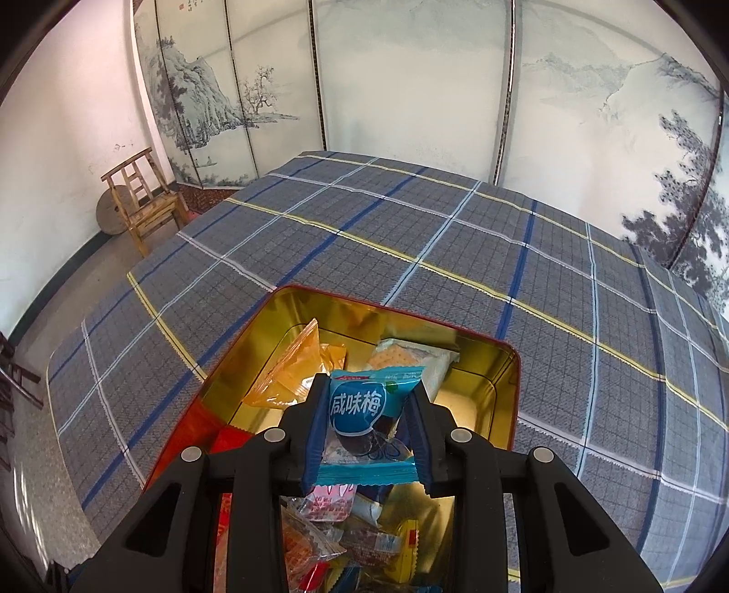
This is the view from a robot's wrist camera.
Q: The blue plum-candy packet located at (360, 410) vs the orange packet located at (291, 369), which is nearer the lens? Format: JSON
A: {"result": "blue plum-candy packet"}
Q: The painted folding screen located at (410, 91) vs the spot at (202, 284), which is nearer the lens? Format: JSON
A: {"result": "spot at (202, 284)"}
Q: The wooden chair located at (146, 200) vs the cracker pack located at (410, 358), which is nearer the lens? Format: JSON
A: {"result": "cracker pack"}
Q: The spot at (428, 369) vs the plaid bed cover located at (410, 246), which is nearer the lens? Format: JSON
A: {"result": "spot at (428, 369)"}
Q: The spot at (388, 345) vs the spot at (254, 460), which is nearer the lens? Format: JSON
A: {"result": "spot at (254, 460)"}
Q: The spot at (395, 273) vs the spot at (315, 356), which is nearer the lens? Format: JSON
A: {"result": "spot at (315, 356)"}
Q: depth of the spot at (467, 509)
Give it in cm. Format: JSON
A: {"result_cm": 4.9}
